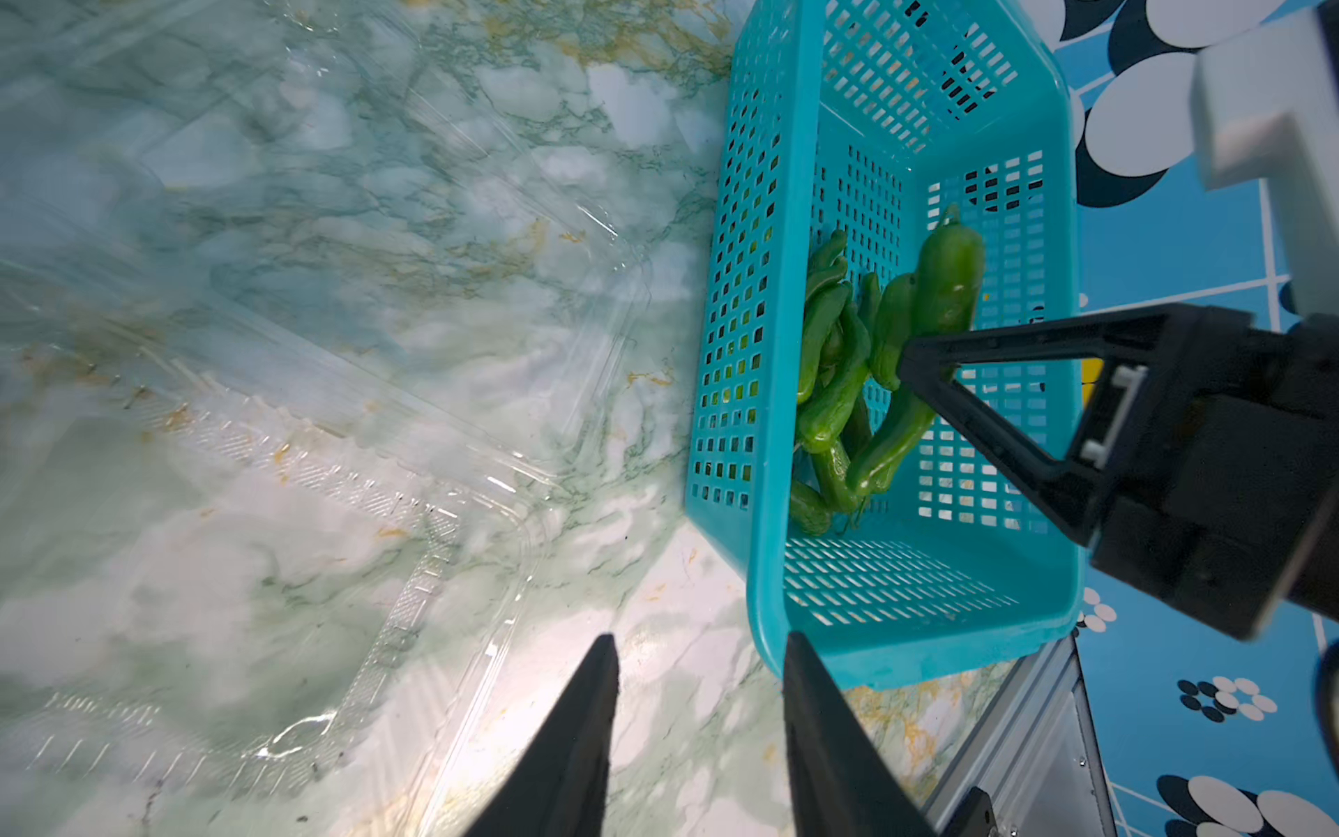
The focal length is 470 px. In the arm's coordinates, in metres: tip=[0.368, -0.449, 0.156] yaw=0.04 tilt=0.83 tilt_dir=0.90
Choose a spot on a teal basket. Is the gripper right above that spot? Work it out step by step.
Teal basket: at (899, 106)
Going straight down, the gripper lands at: (515, 555)
Gap right in the picture: about 0.244 m
Gap up in the picture: about 0.272 m
Picture right, in the arm's axes = (cos(yaw), sin(yaw)) = (cos(0.04), sin(0.04)) = (0.999, 0.040)
Picture up, in the arm's axes = (-sin(yaw), cos(yaw)) = (-0.040, 0.999)
Move = gap right * picture right + gap up * picture up = 0.244 * (0.999, 0.040) + 0.272 * (-0.040, 0.999) = (0.233, 0.281) m
Target = tip + move = (0.368, -0.449) + (0.233, 0.281) = (0.601, -0.168) m
Length of the move = sqrt(0.233^2 + 0.281^2) = 0.365 m
Lined up (within 0.02 m)? 0.365 >= 0.02, so no
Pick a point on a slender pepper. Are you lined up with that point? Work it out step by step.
Slender pepper: at (825, 309)
Going straight down, the gripper lands at: (515, 555)
Gap right in the picture: about 0.150 m
Gap up in the picture: about 0.115 m
Picture right, in the arm's axes = (cos(yaw), sin(yaw)) = (cos(0.04), sin(0.04)) = (0.999, 0.040)
Picture up, in the arm's axes = (-sin(yaw), cos(yaw)) = (-0.040, 0.999)
Move = gap right * picture right + gap up * picture up = 0.150 * (0.999, 0.040) + 0.115 * (-0.040, 0.999) = (0.145, 0.121) m
Target = tip + move = (0.368, -0.449) + (0.145, 0.121) = (0.513, -0.328) m
Length of the move = sqrt(0.145^2 + 0.121^2) = 0.189 m
Lined up (within 0.02 m)? 0.189 >= 0.02, so no
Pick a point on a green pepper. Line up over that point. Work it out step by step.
Green pepper: at (820, 420)
Going straight down, the gripper lands at: (515, 555)
Gap right in the picture: about 0.136 m
Gap up in the picture: about 0.057 m
Picture right, in the arm's axes = (cos(yaw), sin(yaw)) = (cos(0.04), sin(0.04)) = (0.999, 0.040)
Picture up, in the arm's axes = (-sin(yaw), cos(yaw)) = (-0.040, 0.999)
Move = gap right * picture right + gap up * picture up = 0.136 * (0.999, 0.040) + 0.057 * (-0.040, 0.999) = (0.134, 0.062) m
Target = tip + move = (0.368, -0.449) + (0.134, 0.062) = (0.502, -0.387) m
Length of the move = sqrt(0.134^2 + 0.062^2) = 0.148 m
Lined up to begin with (within 0.02 m)? 0.148 >= 0.02, so no
